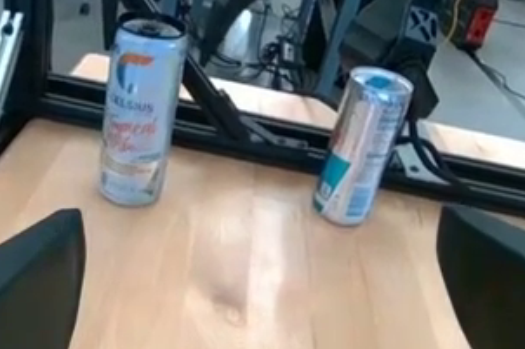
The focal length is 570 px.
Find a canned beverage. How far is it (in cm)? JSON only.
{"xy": [150, 37], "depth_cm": 41.6}
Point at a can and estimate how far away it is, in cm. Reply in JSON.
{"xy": [378, 91], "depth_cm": 45.9}
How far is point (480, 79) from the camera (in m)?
3.23
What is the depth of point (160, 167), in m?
0.48
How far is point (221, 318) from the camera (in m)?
0.39
